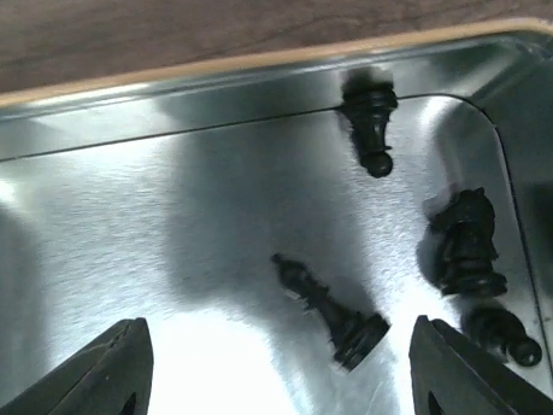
Which of the two, the point at (498, 369) or the point at (356, 173), is further from the camera?
a: the point at (356, 173)
b: the point at (498, 369)
a

Depth of the point at (489, 199) from the viewer?
a: 14 cm
b: 31 cm
a

what depth is the point at (263, 326) at
a: 2 cm
b: 14 cm
c: 3 cm
d: 7 cm
b

Distance, the point at (70, 161) to the point at (228, 123)?
a: 5 cm
b: 24 cm
c: 11 cm
d: 51 cm
a

Depth reading at the point at (228, 123)?
a: 10 cm
b: 15 cm
c: 21 cm
b

If you measured straight from the point at (356, 173) to the point at (489, 199) with a ruler, what would you get?
a: 2 cm
b: 1 cm
c: 8 cm
d: 4 cm
d

